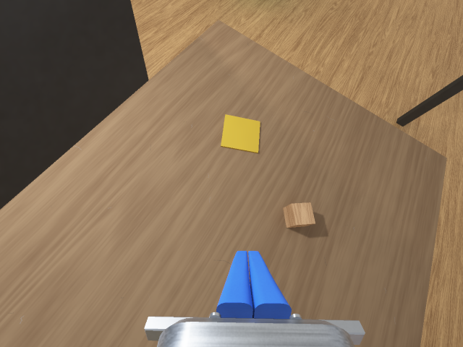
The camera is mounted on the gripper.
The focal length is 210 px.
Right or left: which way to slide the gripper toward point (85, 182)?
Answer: Left.
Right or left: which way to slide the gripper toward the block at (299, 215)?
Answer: Right.
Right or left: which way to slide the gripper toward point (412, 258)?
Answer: Right.
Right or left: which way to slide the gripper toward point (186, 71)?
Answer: Left.
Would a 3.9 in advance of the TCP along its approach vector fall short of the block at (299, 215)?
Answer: Yes.
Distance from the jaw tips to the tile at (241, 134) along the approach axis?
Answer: 29.2 cm.
